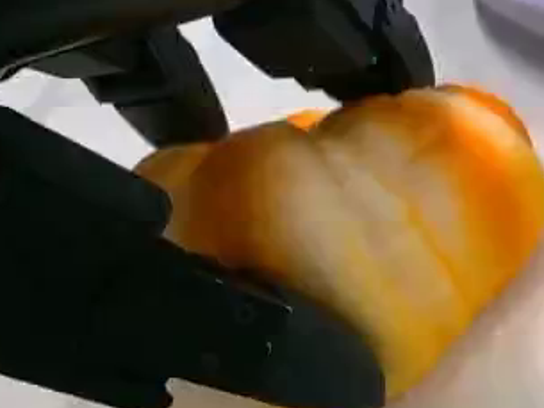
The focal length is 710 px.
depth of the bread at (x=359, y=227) 122 millimeters.
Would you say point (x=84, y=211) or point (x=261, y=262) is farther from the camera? Point (x=261, y=262).
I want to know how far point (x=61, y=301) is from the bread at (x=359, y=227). 53 millimeters.
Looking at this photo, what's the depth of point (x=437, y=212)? 130 millimeters.
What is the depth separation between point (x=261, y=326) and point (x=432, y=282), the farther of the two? 23 millimeters.
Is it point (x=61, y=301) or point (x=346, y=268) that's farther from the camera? Point (x=346, y=268).
